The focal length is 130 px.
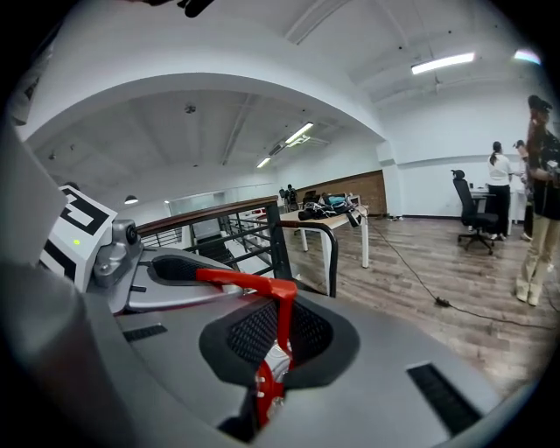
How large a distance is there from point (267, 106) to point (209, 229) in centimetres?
596.0

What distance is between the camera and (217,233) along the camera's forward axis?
6.396 meters

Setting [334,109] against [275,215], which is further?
[334,109]

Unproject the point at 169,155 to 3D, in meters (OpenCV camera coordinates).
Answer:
(-4.201, -2.619, 3.677)

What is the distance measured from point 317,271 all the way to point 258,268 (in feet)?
2.726

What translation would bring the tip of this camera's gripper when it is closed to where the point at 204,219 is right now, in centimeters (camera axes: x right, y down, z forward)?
(-50.9, -9.4, 69.5)

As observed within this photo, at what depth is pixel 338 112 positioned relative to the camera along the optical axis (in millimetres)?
1480

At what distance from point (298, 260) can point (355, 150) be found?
381.3 centimetres

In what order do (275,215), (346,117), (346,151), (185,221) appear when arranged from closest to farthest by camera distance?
(185,221) → (275,215) → (346,117) → (346,151)

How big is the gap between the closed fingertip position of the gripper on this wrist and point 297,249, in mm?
2471

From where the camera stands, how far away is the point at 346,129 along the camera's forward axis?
11.241 ft

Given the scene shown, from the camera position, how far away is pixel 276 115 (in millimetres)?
3016

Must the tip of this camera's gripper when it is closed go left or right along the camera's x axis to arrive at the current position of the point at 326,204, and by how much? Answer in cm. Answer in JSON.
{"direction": "right", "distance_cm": 46.6}

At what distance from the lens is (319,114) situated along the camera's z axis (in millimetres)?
2907

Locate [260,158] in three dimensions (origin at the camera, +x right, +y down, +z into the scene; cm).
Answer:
(-102.7, -317.6, 583.6)

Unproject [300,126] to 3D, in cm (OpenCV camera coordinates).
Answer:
(59.9, -317.9, 362.2)

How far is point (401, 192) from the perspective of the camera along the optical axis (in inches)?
108.17

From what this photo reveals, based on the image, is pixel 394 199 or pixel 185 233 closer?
pixel 394 199

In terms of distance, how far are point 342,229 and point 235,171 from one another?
563.3 centimetres

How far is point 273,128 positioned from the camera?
12.062 feet

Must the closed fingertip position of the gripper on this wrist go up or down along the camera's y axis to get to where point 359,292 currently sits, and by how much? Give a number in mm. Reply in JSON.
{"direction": "down", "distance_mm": 585}

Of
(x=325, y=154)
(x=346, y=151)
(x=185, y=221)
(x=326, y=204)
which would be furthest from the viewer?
(x=325, y=154)

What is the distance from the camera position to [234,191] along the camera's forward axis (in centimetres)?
608.3

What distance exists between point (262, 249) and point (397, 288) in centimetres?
131.7

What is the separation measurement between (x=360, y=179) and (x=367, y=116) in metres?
2.113

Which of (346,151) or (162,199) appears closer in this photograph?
(346,151)

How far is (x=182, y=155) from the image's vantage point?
4.044m
